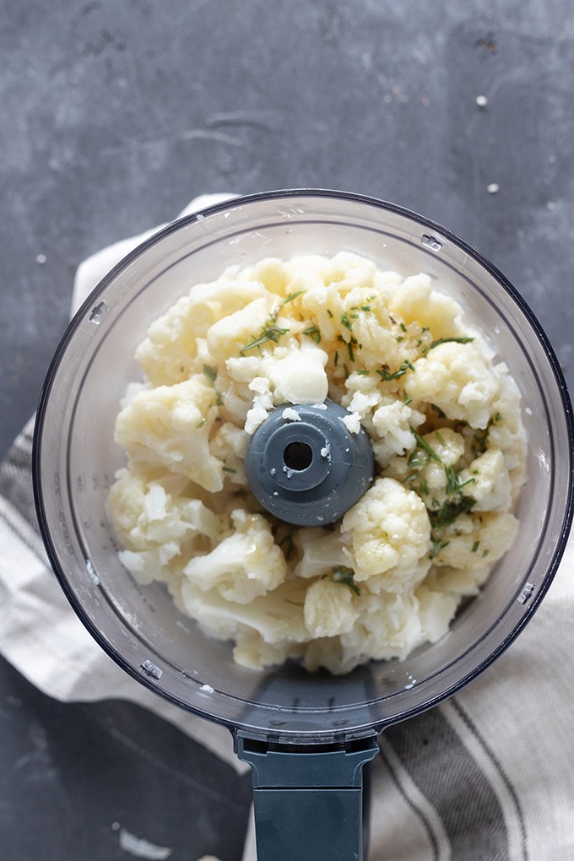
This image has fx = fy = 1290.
Query: Can you estimate how wide the cooked cauliflower at (381,396) actually is?
(A) 32.5 centimetres (B) 22.5 centimetres (C) 15.6 centimetres (D) 10.8 centimetres
Result: C
